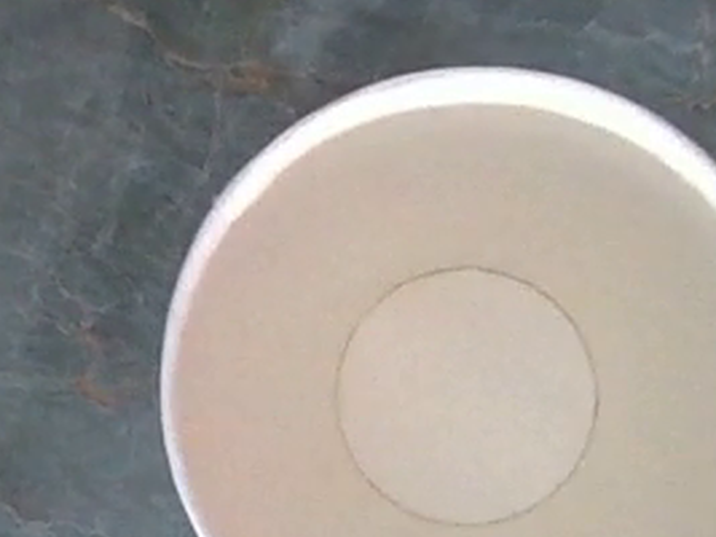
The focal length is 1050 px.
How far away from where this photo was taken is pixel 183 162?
0.30 m

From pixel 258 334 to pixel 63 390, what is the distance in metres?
0.14

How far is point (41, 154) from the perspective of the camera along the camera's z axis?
310 millimetres

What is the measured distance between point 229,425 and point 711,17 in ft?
0.64

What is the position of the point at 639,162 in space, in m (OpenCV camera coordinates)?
(0.042, -0.015, 0.162)

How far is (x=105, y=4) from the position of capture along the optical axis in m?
0.31

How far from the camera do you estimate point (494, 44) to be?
300 mm

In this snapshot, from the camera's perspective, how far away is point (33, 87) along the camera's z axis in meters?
0.31

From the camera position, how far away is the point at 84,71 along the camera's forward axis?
0.31 m

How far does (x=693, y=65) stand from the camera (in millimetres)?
294

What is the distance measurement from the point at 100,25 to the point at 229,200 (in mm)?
180

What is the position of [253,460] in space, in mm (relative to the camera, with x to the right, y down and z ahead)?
(-18, 33, 177)

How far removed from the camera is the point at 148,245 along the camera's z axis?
0.30 m

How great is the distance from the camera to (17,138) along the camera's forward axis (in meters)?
0.31

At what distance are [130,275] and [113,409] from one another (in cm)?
3.9

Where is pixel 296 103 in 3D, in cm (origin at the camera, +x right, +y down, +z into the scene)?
(-1.8, -4.6, 30.4)

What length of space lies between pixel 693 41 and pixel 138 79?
15.5 centimetres

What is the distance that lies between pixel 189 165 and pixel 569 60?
0.360 ft
